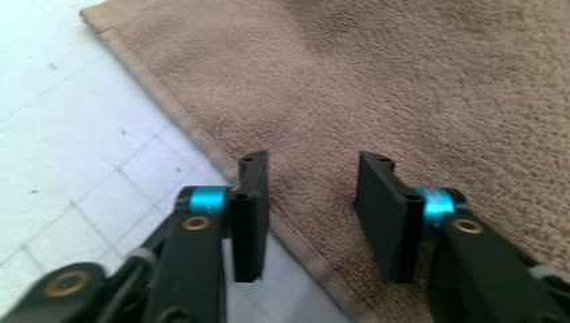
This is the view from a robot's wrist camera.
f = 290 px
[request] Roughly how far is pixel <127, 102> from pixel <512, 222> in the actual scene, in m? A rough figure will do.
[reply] 0.16 m
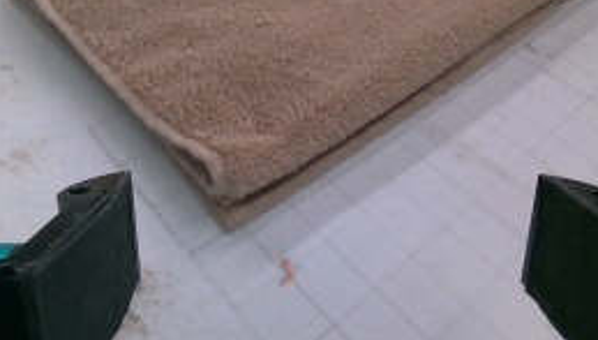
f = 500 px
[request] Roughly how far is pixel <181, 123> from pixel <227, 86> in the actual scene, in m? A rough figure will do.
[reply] 0.03 m
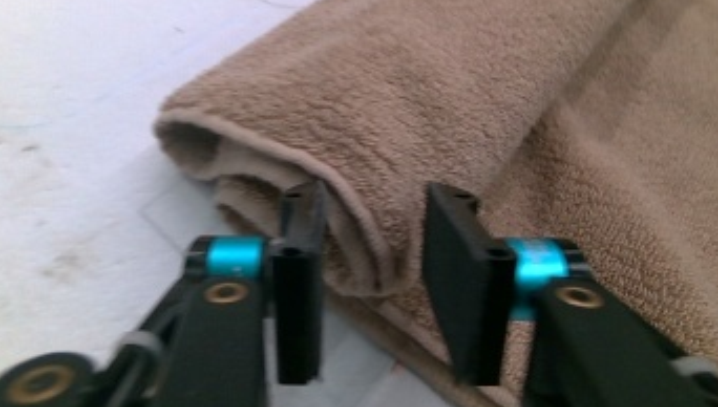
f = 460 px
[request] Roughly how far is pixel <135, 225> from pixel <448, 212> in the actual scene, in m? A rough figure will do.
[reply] 0.11 m
